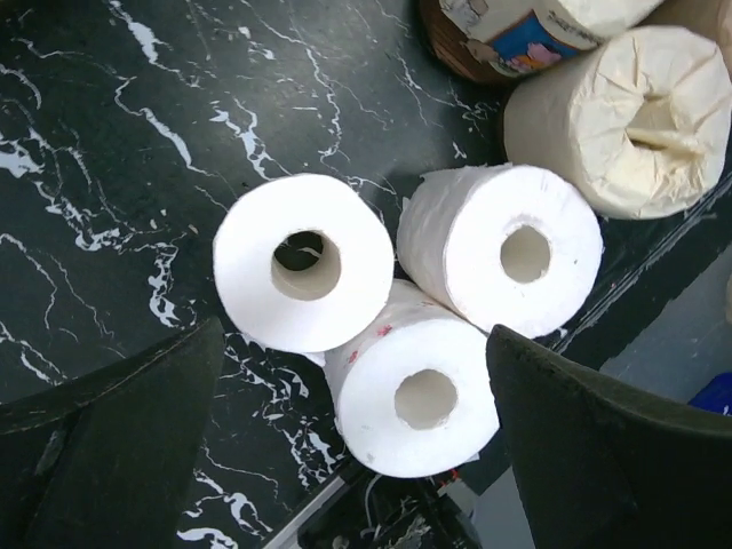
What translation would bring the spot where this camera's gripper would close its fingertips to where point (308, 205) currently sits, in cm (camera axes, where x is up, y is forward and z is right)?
(5.9, 10.2, -2.6)

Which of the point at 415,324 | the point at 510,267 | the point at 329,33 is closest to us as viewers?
the point at 415,324

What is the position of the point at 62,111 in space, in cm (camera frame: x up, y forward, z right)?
(11.5, 30.7, -20.5)

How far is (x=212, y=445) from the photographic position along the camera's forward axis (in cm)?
37.5

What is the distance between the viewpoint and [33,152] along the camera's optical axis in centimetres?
30.9

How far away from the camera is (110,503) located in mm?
86

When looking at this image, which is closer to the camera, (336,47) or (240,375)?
(336,47)

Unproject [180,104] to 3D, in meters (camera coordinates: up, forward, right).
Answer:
(0.124, 0.320, -0.128)

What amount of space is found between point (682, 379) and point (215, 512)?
47.4 cm

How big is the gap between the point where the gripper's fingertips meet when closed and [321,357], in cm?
13.3

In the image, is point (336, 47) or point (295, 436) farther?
point (295, 436)

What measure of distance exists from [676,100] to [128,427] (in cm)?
32.7

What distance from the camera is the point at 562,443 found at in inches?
3.74

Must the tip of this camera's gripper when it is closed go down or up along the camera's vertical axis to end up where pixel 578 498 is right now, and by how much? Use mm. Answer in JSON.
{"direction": "down", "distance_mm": 25}

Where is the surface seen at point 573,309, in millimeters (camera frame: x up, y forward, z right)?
(-21, 295, 143)

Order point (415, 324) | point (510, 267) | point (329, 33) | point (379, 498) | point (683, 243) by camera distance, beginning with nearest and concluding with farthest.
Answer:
1. point (415, 324)
2. point (510, 267)
3. point (329, 33)
4. point (379, 498)
5. point (683, 243)

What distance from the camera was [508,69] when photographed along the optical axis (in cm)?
30.7

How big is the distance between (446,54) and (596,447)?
0.32 meters

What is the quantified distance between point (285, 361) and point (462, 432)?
158 mm

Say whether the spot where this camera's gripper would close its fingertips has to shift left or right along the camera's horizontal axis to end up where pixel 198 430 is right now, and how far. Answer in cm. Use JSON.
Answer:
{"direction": "left", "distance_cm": 4.5}

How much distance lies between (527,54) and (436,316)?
0.18 metres

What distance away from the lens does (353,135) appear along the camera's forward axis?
347 mm

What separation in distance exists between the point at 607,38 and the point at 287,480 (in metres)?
0.40

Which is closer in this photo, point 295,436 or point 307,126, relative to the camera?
point 307,126

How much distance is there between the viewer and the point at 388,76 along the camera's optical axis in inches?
13.52

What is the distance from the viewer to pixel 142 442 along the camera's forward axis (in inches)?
3.85

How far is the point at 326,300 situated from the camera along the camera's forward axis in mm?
265
